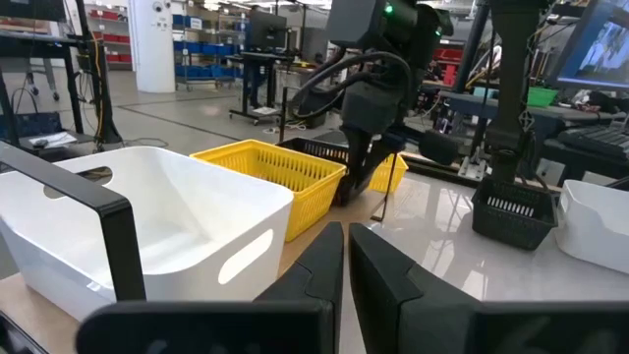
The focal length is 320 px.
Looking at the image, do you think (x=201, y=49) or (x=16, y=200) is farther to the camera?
(x=201, y=49)

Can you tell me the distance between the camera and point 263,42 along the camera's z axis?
328.5 centimetres

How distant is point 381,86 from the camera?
1.188 ft

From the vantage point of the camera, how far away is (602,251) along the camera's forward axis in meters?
0.43

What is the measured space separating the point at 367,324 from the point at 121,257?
5.62 inches

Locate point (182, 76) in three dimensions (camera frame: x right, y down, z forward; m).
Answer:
(-1.688, -1.300, 3.959)

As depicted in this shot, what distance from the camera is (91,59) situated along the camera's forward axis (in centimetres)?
212.7

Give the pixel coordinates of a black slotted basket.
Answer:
(319, 152)

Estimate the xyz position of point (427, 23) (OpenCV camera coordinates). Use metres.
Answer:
(0.116, -0.166, 0.333)

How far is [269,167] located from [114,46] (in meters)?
4.18

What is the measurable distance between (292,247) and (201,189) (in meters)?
0.13

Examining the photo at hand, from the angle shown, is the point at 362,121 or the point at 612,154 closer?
the point at 362,121

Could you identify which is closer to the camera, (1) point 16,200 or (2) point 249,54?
(1) point 16,200

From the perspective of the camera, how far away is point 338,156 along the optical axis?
54.3cm

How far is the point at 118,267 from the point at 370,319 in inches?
5.83

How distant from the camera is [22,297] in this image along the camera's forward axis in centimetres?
27.8

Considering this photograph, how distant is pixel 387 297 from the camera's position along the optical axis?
0.212 feet

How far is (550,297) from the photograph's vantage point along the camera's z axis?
378 mm
